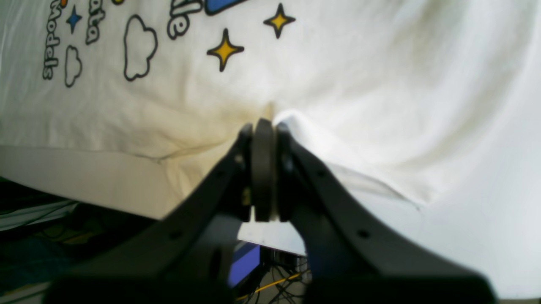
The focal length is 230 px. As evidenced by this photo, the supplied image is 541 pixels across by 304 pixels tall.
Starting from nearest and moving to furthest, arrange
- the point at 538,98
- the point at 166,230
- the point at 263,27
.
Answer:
the point at 166,230, the point at 538,98, the point at 263,27

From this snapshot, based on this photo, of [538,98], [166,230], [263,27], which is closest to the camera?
[166,230]

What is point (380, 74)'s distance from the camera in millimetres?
148

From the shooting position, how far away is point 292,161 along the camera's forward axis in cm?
9.5

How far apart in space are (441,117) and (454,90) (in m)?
0.02

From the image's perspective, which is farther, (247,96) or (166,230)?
(247,96)

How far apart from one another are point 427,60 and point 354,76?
42 millimetres

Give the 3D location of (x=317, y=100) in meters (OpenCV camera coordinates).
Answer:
(0.031, -0.036, 0.159)

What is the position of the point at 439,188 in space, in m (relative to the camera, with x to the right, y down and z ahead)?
(0.102, 0.022, 0.140)

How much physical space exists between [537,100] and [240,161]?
0.532 ft

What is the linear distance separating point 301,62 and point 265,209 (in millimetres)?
115

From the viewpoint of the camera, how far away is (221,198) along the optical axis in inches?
2.85

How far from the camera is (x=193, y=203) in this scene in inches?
2.75

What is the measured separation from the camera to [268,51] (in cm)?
17.4

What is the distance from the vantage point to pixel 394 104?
14.5cm

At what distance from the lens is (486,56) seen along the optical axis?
131 millimetres

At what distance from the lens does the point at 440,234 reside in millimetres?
141

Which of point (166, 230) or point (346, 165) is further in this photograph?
point (346, 165)

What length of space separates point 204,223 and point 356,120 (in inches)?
4.70

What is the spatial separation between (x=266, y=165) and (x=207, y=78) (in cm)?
12.8

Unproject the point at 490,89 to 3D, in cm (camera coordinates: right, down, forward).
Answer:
(12.4, -3.6, 13.0)

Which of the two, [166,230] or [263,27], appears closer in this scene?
[166,230]

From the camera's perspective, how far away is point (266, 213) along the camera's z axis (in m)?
0.10
